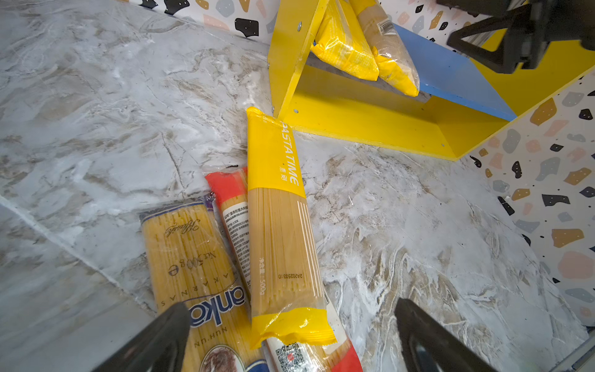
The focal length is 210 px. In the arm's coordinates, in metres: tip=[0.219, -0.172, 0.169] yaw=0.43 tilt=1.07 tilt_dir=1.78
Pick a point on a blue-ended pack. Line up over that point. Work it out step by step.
Blue-ended pack: at (190, 257)
Going straight down, the gripper lands at: (240, 328)
Gap right in the image: about -0.057 m
Gap up in the image: about 0.057 m
Image right, in the arm's axes = (cos(yaw), sin(yaw)) = (cos(0.43), sin(0.43)) = (0.909, 0.417)
Image up, in the arm's axes = (-sin(yaw), cos(yaw)) = (-0.417, 0.909)
Move = gap right * image right + gap up * image up = -0.057 * (0.909, 0.417) + 0.057 * (-0.417, 0.909) = (-0.076, 0.028) m
Target = tip + move = (0.219, -0.172) + (-0.076, 0.028) = (0.143, -0.144) m
Distance to move = sqrt((-0.076)^2 + 0.028^2) = 0.081 m
Lined up to begin with (within 0.02 m)? 0.081 >= 0.02, so no
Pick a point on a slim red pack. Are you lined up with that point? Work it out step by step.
Slim red pack: at (235, 219)
Going straight down, the gripper lands at: (240, 328)
Gap right in the image: about -0.019 m
Gap up in the image: about 0.105 m
Image right, in the arm's axes = (cos(yaw), sin(yaw)) = (cos(0.43), sin(0.43)) = (0.909, 0.417)
Image up, in the arm's axes = (-sin(yaw), cos(yaw)) = (-0.417, 0.909)
Move = gap right * image right + gap up * image up = -0.019 * (0.909, 0.417) + 0.105 * (-0.417, 0.909) = (-0.061, 0.088) m
Target = tip + move = (0.219, -0.172) + (-0.061, 0.088) = (0.158, -0.084) m
Distance to move = sqrt((-0.061)^2 + 0.088^2) = 0.107 m
Lined up (within 0.02 m)? 0.107 >= 0.02, so no
